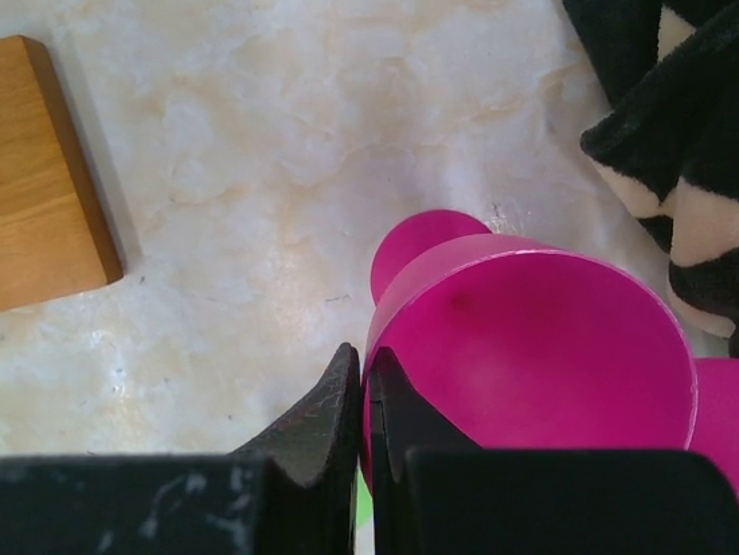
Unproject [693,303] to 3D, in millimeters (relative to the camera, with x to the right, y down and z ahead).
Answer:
(151, 12, 240)

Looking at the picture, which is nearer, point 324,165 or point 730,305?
point 730,305

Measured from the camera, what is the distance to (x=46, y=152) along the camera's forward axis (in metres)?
0.251

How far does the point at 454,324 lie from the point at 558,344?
0.038 metres

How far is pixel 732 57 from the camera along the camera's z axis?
0.581 feet

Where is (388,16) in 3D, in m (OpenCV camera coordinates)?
(0.010, -0.129, 0.260)

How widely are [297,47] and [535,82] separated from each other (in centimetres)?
12.2

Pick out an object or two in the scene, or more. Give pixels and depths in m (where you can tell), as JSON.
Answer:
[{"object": "black blanket", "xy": [706, 90], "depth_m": 0.191}, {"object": "pink glass", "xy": [531, 346]}]

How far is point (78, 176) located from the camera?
260 mm

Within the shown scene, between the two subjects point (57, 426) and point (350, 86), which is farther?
point (57, 426)

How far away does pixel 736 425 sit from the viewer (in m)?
0.146

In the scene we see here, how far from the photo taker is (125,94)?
0.265 meters

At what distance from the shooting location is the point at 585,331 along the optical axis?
0.167 meters

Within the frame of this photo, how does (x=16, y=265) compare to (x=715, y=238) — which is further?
(x=16, y=265)

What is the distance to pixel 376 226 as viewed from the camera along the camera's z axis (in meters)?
0.281

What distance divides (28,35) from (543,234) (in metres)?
0.278

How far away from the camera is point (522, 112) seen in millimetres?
270

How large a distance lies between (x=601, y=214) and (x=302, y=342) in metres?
0.177
